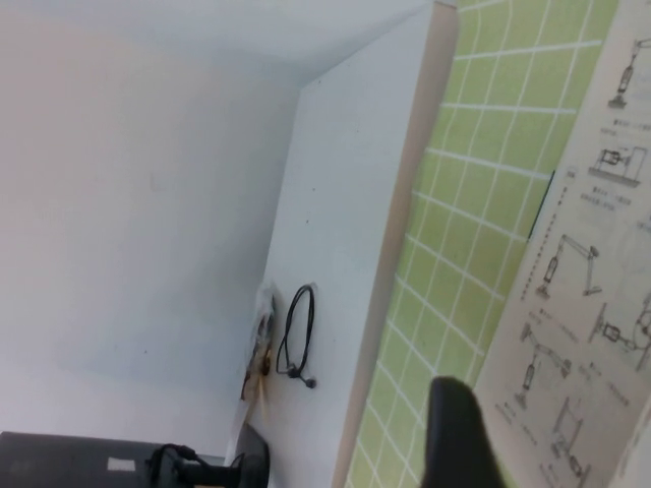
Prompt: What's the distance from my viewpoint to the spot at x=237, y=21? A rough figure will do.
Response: 36 in

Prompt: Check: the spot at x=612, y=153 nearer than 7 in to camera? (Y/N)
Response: N

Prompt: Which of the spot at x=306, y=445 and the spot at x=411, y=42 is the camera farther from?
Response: the spot at x=306, y=445

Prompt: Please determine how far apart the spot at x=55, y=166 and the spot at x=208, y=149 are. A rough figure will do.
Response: 13 in

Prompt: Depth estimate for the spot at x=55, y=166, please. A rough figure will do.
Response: 54 in

